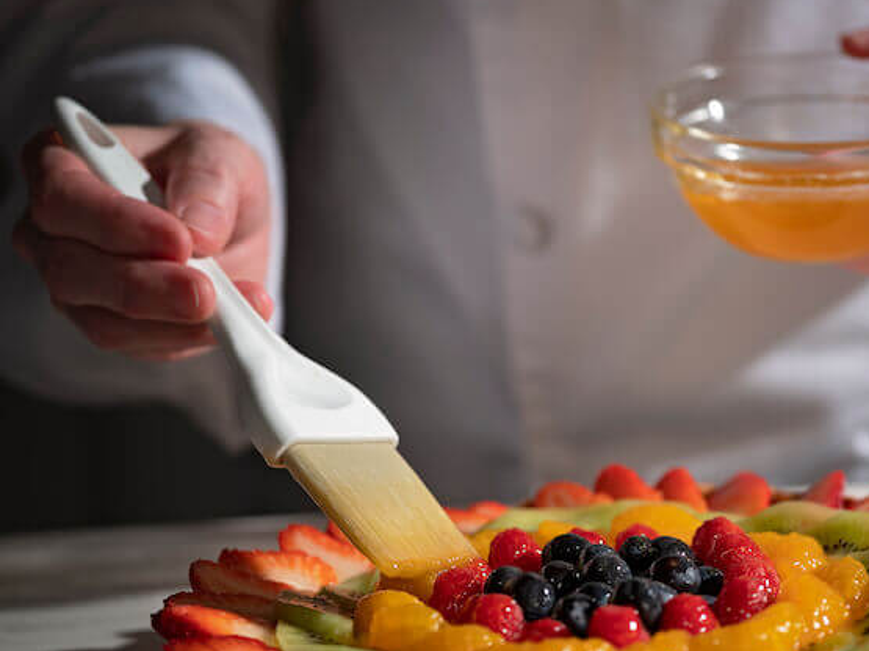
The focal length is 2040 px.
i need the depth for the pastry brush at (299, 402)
Roughly 63.9 centimeters.

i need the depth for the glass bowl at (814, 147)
Roughly 67.8 centimeters.

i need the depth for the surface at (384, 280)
Roughly 93.8 centimeters.

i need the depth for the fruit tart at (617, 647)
Roughly 58.7 centimeters.

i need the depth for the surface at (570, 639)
Roughly 58.2 centimeters.

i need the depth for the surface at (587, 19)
Roughly 85.7 centimeters.

